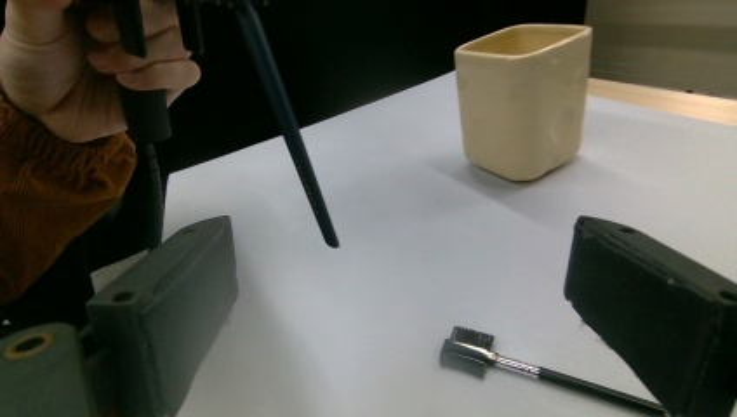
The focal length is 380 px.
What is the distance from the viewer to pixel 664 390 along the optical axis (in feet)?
0.23

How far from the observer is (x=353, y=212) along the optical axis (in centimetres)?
34.7

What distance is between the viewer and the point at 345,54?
0.84 meters

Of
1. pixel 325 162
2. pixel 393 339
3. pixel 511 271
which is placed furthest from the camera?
pixel 325 162

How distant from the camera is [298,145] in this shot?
0.15 m

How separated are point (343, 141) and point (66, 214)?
30.1cm

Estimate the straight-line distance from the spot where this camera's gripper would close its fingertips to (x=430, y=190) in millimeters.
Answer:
245

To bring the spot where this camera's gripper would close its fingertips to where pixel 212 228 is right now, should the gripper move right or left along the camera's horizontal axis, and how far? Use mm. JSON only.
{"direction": "left", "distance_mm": 44}

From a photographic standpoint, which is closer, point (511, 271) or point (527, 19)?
point (511, 271)

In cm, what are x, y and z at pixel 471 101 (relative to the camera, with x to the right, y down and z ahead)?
(8.8, -8.9, 31.6)

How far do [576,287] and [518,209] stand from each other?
0.723ft

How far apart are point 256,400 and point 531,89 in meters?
0.27

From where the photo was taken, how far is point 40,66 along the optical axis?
196mm

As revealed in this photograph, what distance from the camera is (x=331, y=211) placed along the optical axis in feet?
1.18

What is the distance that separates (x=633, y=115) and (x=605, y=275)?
0.39 meters

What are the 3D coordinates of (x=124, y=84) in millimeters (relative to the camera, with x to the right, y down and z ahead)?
(-133, -67, 205)

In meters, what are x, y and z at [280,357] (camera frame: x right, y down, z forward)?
(-0.054, 0.093, 0.233)

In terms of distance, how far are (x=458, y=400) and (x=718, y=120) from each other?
40.1 centimetres

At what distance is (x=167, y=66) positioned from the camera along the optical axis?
20.7 cm

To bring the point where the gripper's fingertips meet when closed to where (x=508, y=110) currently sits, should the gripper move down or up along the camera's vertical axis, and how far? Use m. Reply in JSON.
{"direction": "up", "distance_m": 0.081}

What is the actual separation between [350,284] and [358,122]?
0.32 metres

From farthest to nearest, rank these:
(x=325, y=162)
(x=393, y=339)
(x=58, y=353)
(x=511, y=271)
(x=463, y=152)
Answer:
1. (x=325, y=162)
2. (x=463, y=152)
3. (x=511, y=271)
4. (x=393, y=339)
5. (x=58, y=353)

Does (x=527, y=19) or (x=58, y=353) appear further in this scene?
(x=527, y=19)

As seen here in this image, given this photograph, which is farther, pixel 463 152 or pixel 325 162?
pixel 325 162

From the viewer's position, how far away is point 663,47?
1.23 m

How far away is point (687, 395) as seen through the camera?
64 mm

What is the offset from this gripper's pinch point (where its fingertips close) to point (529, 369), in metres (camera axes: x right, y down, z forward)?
(0.072, 0.075, 0.076)
